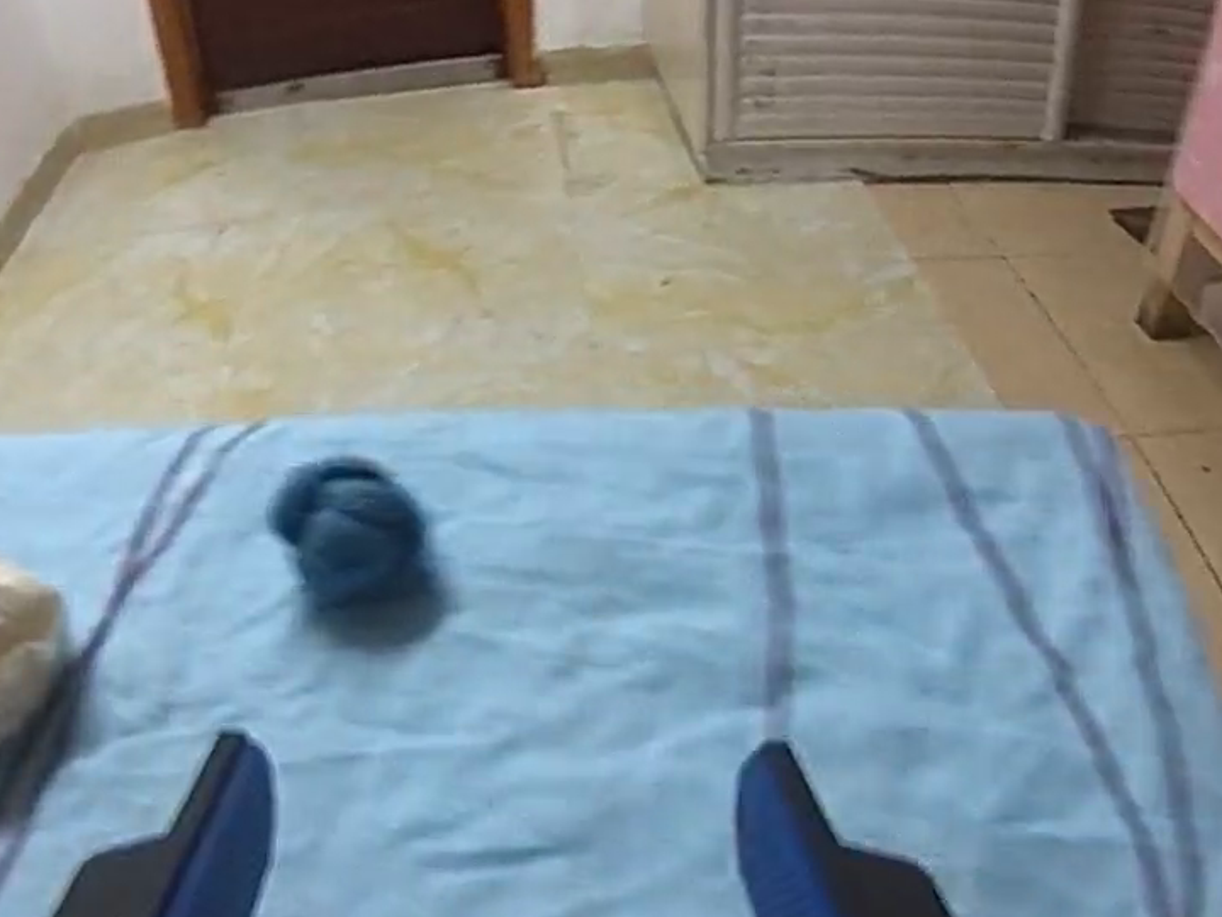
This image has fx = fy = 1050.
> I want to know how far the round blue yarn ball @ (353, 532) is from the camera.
Roughly 23.7cm.
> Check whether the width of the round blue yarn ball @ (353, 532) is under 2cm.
No.
